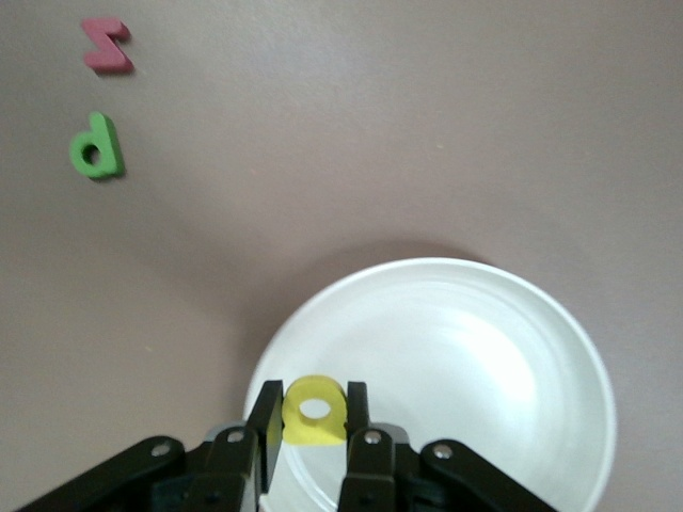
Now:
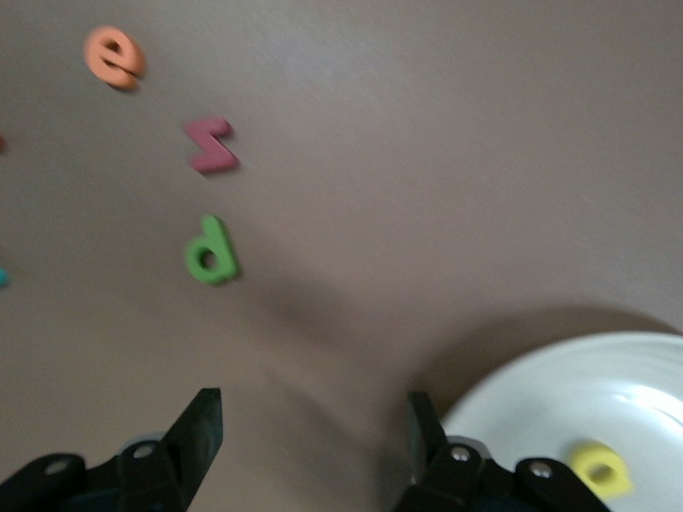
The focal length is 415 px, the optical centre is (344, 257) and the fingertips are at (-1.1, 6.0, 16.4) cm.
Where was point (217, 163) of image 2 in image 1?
[110, 64]
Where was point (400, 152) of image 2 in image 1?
[283, 80]
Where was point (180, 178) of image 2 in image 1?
[73, 72]
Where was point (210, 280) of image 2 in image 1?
[92, 174]
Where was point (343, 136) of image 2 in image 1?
[233, 57]
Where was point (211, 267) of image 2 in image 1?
[94, 163]
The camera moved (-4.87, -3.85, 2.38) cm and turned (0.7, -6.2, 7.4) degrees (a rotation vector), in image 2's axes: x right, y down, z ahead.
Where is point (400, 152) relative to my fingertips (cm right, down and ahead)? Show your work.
Same point in image 1: (283, 80)
Lens distortion: small
Without the rotation = (283, 80) rotated by (-0.7, 6.2, -7.4) degrees = (307, 94)
Parallax in x = 307 - 400 = -93 px
Pixels from centre = 307 - 344 = -37 px
Depth = (focal length · move right - pixels from centre · move ahead) / parallax = (415 · (-4.87) - (-37) · 2.38) / (-93) = (-2021.05 - (-88.06)) / (-93) = -1932.99 / (-93) = 20.8 cm
Right of the camera = (x - centre x) · depth / focal length = (400 - 344) · 20.8 / 415 = 2.8 cm
Down from the camera = (y - centre y) · depth / focal length = (152 - 257) · 20.8 / 415 = -5.3 cm
Offset = (right, down, depth) - fingertips = (2.8, -5.3, 20.8) - (-1.1, 6.0, 16.4) = (3.9, -11.3, 4.4) cm
If I closed now, would that point be between the fingertips? no
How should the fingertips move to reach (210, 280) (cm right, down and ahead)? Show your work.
Same point in image 1: (92, 174)
Lens distortion: small
Without the rotation = (92, 174) rotated by (-0.7, 6.2, -7.4) degrees = (143, 212)
Parallax in y = 212 - 280 = -68 px
Pixels from centre = 212 - 257 = -45 px
Depth = (focal length · move down - pixels from centre · move ahead) / parallax = (415 · (-3.85) - (-45) · 2.38) / (-68) = (-1597.75 - (-107.1)) / (-68) = -1490.65 / (-68) = 21.9 cm
Right of the camera = (x - centre x) · depth / focal length = (210 - 344) · 21.9 / 415 = -7.1 cm
Down from the camera = (y - centre y) · depth / focal length = (280 - 257) · 21.9 / 415 = 1.2 cm
Offset = (right, down, depth) - fingertips = (-7.1, 1.2, 21.9) - (-1.1, 6.0, 16.4) = (-6.0, -4.8, 5.5) cm
If I closed now, would that point be between the fingertips? no
